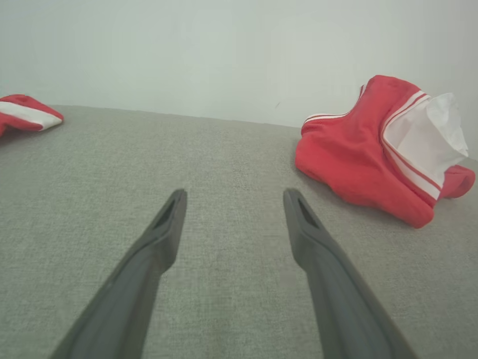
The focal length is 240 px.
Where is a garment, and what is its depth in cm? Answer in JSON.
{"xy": [383, 151], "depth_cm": 26.8}
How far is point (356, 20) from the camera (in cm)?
56.0
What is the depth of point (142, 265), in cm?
7.2
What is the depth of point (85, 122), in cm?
36.3
